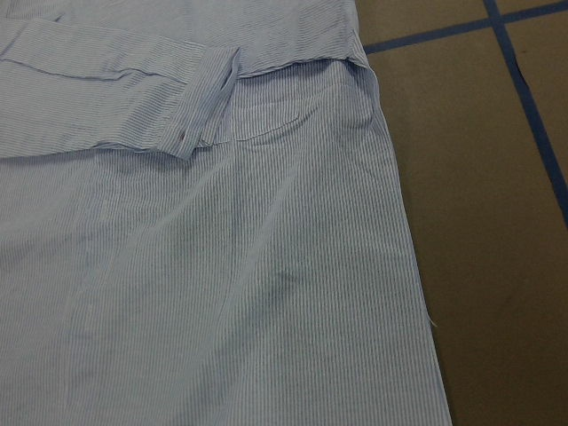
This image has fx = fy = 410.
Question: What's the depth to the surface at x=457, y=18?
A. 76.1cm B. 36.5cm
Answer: B

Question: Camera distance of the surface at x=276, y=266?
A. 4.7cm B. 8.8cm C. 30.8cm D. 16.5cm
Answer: C

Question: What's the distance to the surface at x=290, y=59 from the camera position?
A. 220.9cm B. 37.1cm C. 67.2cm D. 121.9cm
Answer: B

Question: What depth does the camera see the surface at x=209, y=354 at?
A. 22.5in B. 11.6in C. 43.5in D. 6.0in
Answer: B

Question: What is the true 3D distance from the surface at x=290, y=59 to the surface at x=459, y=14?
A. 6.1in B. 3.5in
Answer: A

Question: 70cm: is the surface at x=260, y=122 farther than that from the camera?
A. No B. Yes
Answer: A

